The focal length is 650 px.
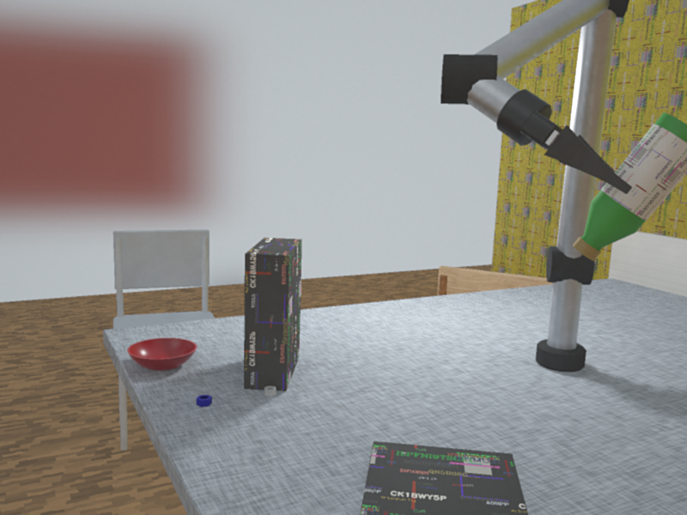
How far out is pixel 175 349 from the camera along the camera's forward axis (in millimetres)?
1092

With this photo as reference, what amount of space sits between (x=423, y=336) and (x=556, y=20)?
622 mm

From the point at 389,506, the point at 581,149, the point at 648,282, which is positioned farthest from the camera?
the point at 648,282

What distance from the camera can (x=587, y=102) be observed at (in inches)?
39.27

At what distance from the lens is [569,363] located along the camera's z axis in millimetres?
1083

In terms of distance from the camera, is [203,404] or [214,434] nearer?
[214,434]

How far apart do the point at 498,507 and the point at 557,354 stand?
47.9 centimetres

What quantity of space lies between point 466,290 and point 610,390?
1272 mm

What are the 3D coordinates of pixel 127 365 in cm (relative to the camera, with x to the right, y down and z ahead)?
(-35.1, 17.5, 105.0)

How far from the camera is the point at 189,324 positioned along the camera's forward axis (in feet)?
4.207

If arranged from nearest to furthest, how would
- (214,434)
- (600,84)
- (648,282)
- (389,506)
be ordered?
(389,506)
(214,434)
(600,84)
(648,282)

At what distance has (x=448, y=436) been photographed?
2.744 feet

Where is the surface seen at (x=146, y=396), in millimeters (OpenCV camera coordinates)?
(-283, 200, 927)

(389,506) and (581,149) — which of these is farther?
(581,149)

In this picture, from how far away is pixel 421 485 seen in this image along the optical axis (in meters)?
0.698

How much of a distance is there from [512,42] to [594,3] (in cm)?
18.3

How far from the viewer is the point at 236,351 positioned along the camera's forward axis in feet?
3.724

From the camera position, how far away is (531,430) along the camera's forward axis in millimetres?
863

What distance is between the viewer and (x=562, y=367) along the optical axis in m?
1.085

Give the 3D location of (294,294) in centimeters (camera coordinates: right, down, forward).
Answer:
(-7.6, 5.9, 101.6)

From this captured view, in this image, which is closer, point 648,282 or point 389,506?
point 389,506

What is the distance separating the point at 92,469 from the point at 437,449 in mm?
2104

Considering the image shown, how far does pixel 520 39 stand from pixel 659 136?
24.8 cm
